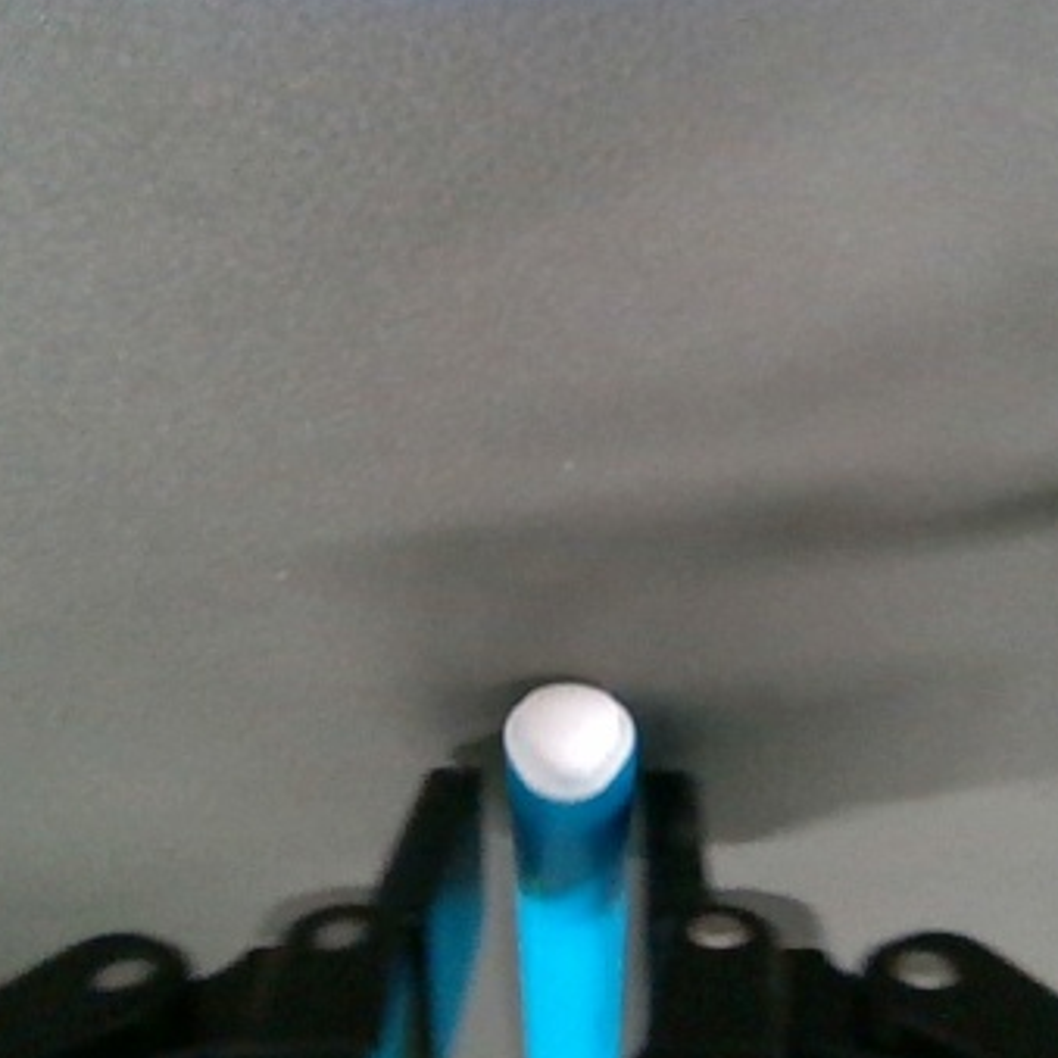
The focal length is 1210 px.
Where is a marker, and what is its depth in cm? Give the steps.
Location: (566, 741)
Opposite edges: (519, 930), (625, 930)
Span in pixels = 625 - 519 = 106 px
True span ≈ 1.3 cm
Depth = focal length × true span / span in pixels = 1210 × 1.3 / 106 = 14.8 cm
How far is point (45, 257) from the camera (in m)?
0.106
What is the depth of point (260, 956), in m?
0.118
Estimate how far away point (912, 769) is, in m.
0.149
